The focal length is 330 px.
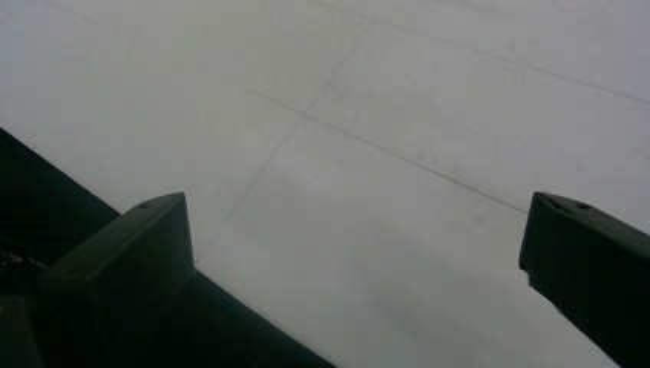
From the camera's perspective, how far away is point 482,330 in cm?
14.9

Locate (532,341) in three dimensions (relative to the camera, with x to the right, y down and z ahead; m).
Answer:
(0.091, 0.069, 0.145)

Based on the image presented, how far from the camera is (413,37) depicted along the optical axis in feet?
0.742

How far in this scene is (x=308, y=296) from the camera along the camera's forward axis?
0.542 ft

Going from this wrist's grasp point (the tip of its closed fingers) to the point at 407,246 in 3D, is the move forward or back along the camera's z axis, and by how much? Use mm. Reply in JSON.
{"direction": "forward", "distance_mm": 56}

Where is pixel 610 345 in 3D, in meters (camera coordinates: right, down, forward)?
(0.059, 0.033, 0.068)

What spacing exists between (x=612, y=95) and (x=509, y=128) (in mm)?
63

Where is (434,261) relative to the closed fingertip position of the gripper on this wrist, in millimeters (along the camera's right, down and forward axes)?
(45, 32, 52)

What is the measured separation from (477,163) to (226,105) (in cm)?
16.0

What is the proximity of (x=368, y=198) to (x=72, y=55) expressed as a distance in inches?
10.42

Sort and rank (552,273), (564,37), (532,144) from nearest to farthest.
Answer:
(552,273)
(532,144)
(564,37)

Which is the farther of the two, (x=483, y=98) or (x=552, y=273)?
(x=483, y=98)

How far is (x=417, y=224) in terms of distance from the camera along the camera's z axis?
172 mm

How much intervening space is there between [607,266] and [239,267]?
15.1 cm

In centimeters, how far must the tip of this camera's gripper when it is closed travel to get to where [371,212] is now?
6.9

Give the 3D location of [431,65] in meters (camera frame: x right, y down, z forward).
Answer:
(0.069, -0.076, 0.214)

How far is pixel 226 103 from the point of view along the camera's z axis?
0.222m

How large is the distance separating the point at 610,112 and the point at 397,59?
0.125 meters

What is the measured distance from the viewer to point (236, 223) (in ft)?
0.611

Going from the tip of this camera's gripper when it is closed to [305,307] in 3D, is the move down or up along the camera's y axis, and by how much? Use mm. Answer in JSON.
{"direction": "down", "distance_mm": 54}

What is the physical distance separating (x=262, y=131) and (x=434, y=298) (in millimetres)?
136

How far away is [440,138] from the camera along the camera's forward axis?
0.191 meters

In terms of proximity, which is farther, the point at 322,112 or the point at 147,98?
the point at 147,98

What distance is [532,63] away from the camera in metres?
0.206

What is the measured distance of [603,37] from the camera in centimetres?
20.8

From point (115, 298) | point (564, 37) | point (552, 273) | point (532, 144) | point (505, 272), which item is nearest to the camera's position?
point (115, 298)

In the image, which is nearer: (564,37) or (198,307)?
(198,307)
